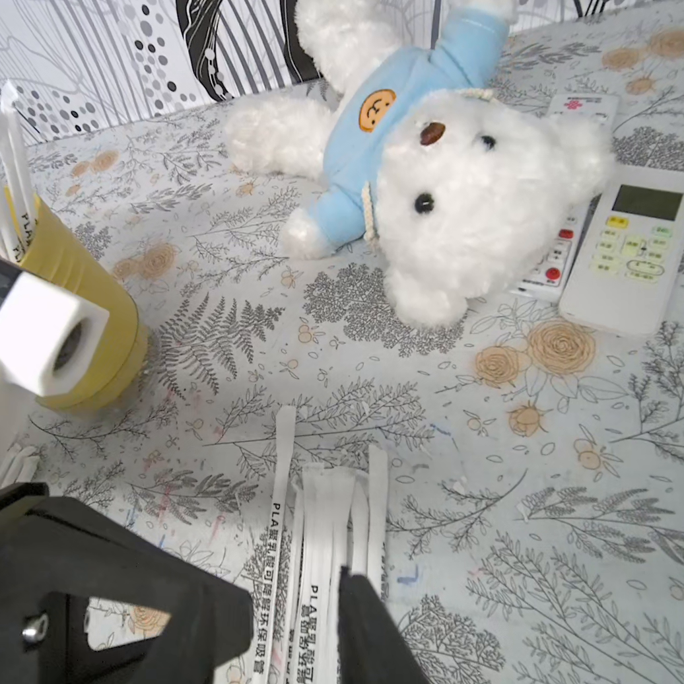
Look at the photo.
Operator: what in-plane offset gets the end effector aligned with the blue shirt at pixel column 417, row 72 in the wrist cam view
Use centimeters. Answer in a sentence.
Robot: Move 9.3 cm to the right and 10.9 cm up to align with the blue shirt.
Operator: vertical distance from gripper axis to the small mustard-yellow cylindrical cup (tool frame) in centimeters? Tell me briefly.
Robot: Should be 0.8 cm up.
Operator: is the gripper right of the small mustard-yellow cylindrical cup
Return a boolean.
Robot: true
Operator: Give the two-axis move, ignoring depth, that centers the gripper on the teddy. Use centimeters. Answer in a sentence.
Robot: Move 10.4 cm to the right and 5.3 cm up.
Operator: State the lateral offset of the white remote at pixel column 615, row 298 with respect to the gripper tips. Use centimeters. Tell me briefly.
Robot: From here, 21.4 cm to the right.
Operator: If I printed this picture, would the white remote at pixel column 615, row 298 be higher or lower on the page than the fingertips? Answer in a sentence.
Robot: In the picture, the white remote at pixel column 615, row 298 appears higher than the fingertips.
